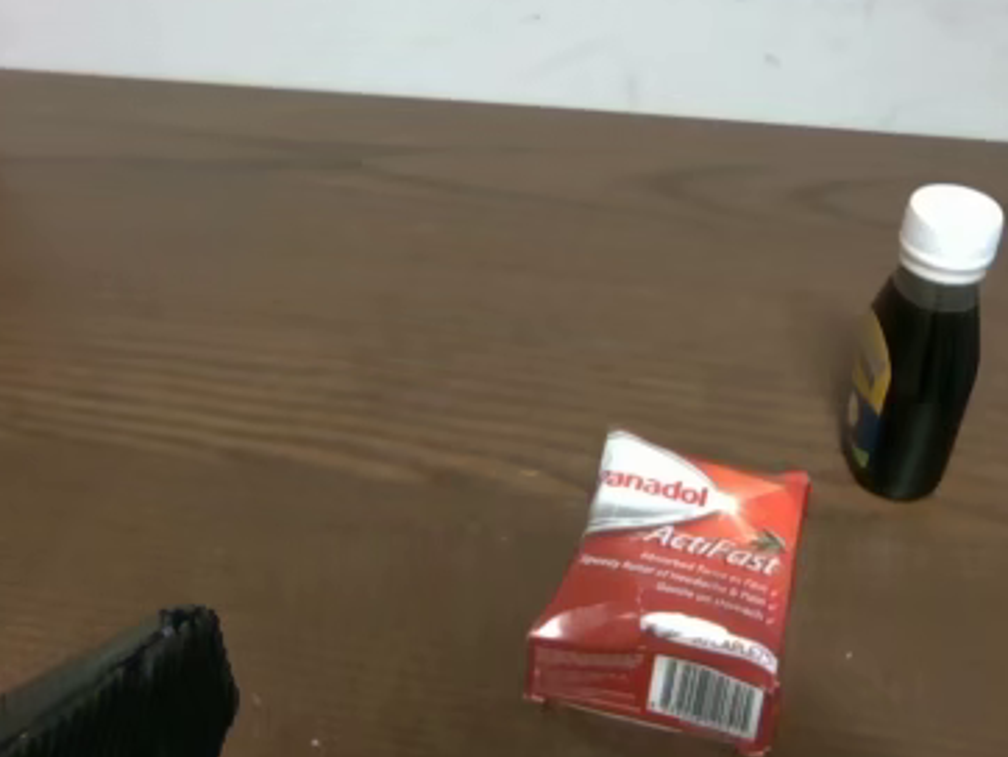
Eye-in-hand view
Input: How wide must the gripper open to fit around the bottle? Report lengths in mm. Reply in plain English.
Output: roughly 38 millimeters
Input: how wide the red Panadol packet is? Report lengths in mm. Reply in plain English.
Output: Roughly 61 millimeters.
Input: Guess how far the bottle is from the lens. Report lengths in mm. Reply in plain English.
Output: 290 millimeters from the camera.
Input: Depth of the red Panadol packet from the viewer? Report lengths in mm. Reply in plain English.
Output: Estimated at 241 millimeters.
Input: How far is the red Panadol packet at (658,635) located from the bottle at (917,357)? Report lengths in mm. Reply in plain English.
Output: Estimated: 122 millimeters.
